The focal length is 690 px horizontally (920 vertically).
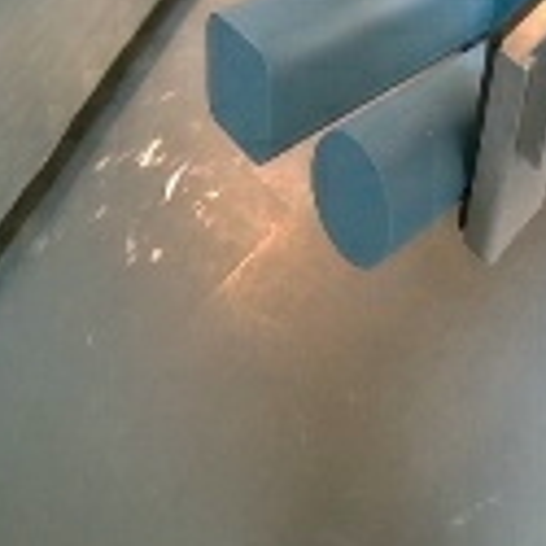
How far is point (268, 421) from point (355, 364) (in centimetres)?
3.2

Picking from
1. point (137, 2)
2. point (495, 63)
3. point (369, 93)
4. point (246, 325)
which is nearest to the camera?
point (495, 63)

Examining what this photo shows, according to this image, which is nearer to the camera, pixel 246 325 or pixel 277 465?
pixel 277 465

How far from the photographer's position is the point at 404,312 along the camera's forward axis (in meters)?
0.235

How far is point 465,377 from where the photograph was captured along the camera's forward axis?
0.730 ft

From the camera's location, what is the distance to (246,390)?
0.745ft

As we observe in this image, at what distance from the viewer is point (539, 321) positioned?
0.229 meters

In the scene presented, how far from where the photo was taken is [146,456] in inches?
8.68

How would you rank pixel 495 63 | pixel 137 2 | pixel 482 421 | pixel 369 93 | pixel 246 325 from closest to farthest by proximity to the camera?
pixel 495 63, pixel 369 93, pixel 482 421, pixel 246 325, pixel 137 2

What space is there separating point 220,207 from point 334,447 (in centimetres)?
8.3

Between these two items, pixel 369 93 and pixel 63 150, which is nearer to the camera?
pixel 369 93

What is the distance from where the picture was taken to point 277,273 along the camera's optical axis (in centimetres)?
24.5

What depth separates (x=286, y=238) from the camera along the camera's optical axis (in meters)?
0.251

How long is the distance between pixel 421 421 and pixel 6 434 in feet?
0.432

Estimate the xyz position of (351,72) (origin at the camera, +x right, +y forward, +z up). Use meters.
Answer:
(0.018, 0.153, 0.034)

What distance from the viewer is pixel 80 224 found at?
26.0cm

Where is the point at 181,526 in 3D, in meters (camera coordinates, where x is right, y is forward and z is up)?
(-0.027, 0.210, -0.057)

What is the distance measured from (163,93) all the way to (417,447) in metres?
0.150

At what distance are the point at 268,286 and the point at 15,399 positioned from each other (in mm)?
87

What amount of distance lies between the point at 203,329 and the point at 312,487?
0.056 meters

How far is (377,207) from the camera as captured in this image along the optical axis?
0.127 meters

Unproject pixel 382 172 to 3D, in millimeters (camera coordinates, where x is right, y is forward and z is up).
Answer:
(20, 125, 14)

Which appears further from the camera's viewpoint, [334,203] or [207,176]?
[207,176]
